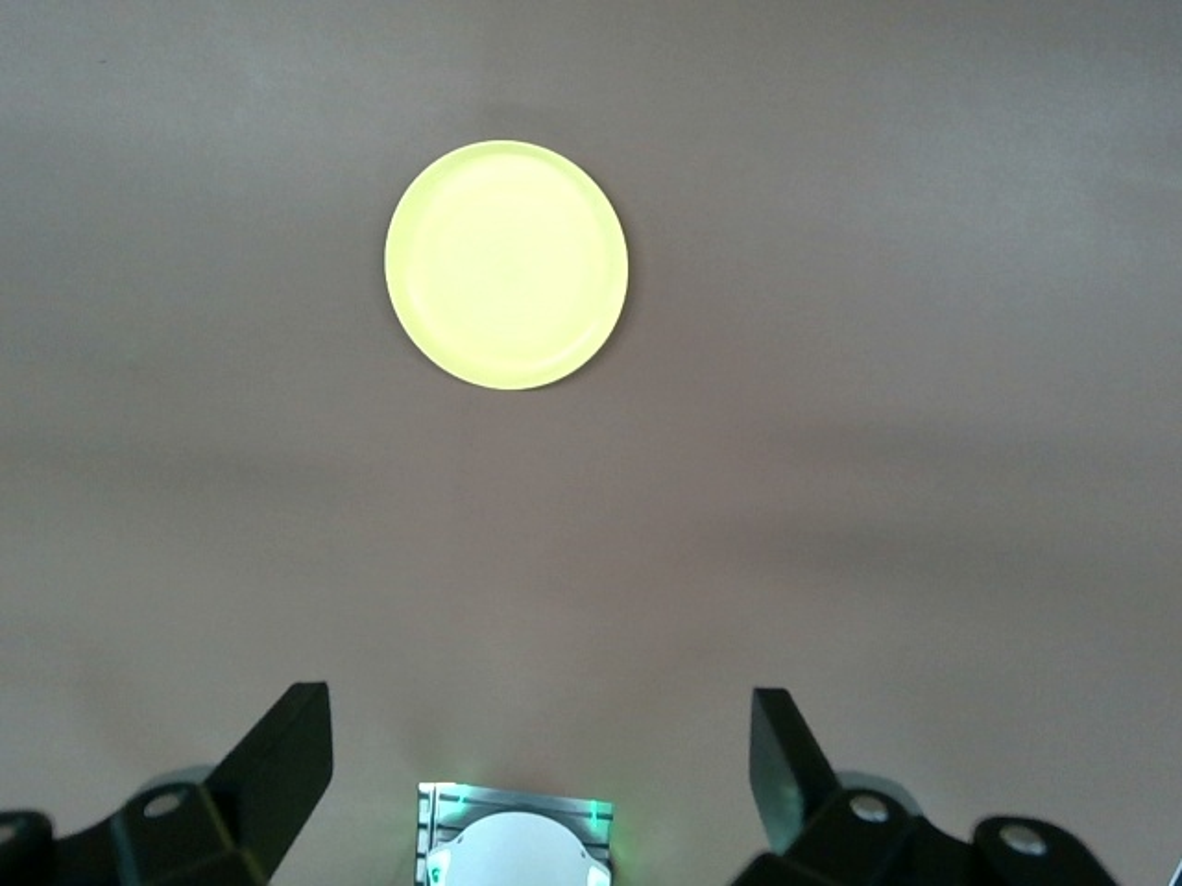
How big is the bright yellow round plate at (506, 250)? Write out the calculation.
True size ≈ 18.6 cm
Edge pixels: (506, 141), (506, 388)
Apparent size = 388 − 141 = 247 px
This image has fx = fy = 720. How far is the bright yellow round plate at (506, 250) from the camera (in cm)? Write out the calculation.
Depth = focal length × true size / apparent size = 720 × 18.6 / 247 = 54.2 cm
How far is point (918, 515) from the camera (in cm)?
60.9
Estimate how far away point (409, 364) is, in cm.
58.4
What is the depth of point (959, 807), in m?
0.69
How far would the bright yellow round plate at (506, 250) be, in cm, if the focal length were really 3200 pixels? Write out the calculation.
Depth = focal length × true size / apparent size = 3200 × 18.6 / 247 = 241.0 cm
